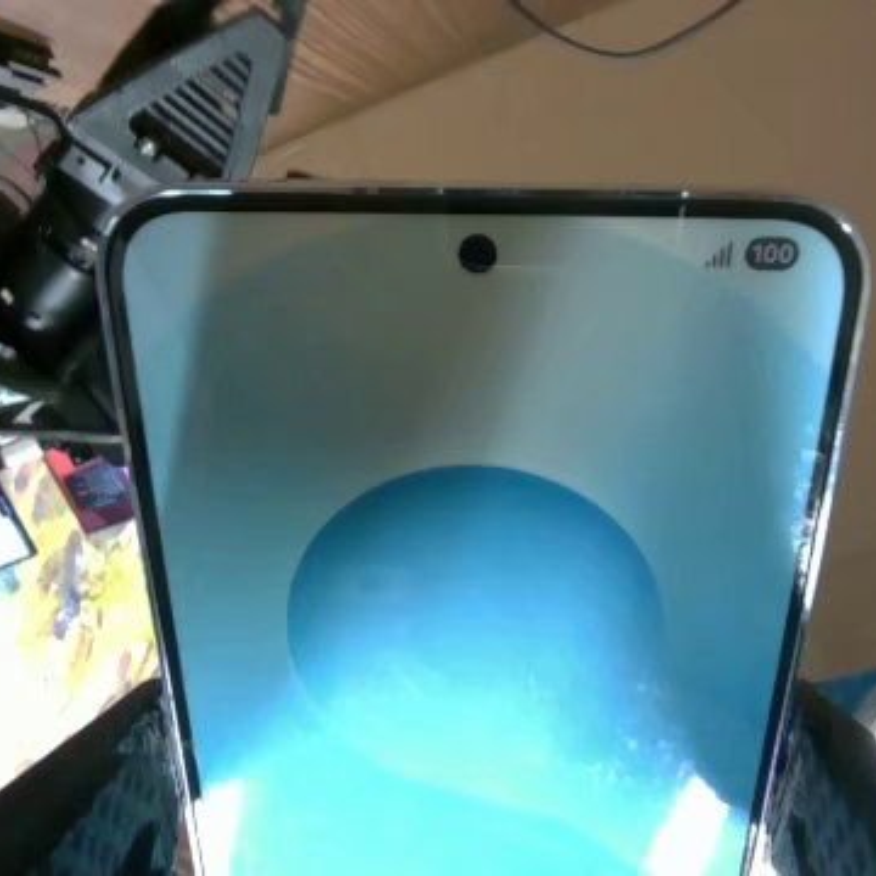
**Tell me the gap between the fingertips and the phone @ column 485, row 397. [metres] Roughly is fine. Just the number.**
0.04

